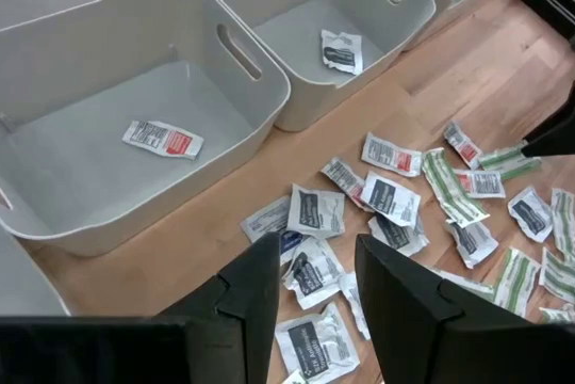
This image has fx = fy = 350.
**If the arm swaps the places of the white sachet at pixel (316, 206) and the narrow pale green-white strip sachet at pixel (463, 209), which way does the white sachet at pixel (316, 206) travel in the image, left or right?**
right

**Does moving the narrow pale green-white strip sachet at pixel (463, 209) rightward, as the camera sees it, eat into the gap between it and the white sachet at pixel (316, 206)?**
no

**In pixel coordinates with the origin at the top-left and y increasing downward, which has the smaller y value: the narrow pale green-white strip sachet at pixel (463, 209) or the packet at pixel (312, 336)?**
the narrow pale green-white strip sachet

